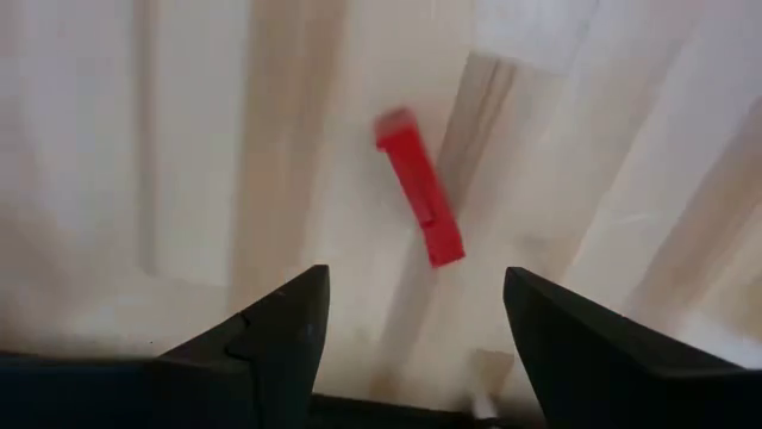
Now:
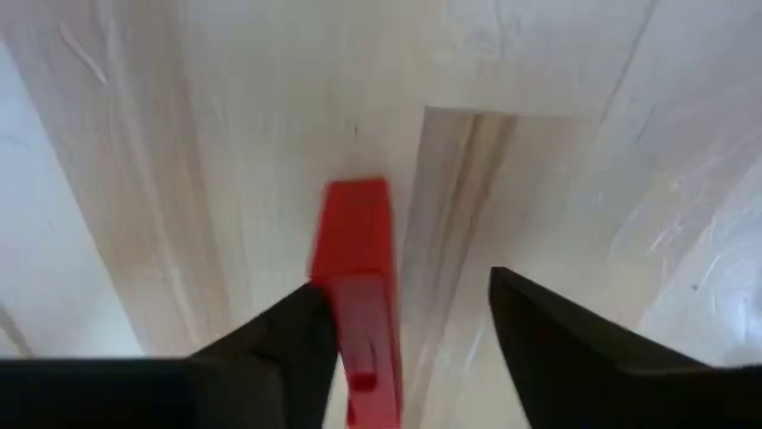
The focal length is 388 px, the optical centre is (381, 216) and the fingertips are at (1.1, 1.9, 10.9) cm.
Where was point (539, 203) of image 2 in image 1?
[525, 131]
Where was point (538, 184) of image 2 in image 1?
[526, 116]
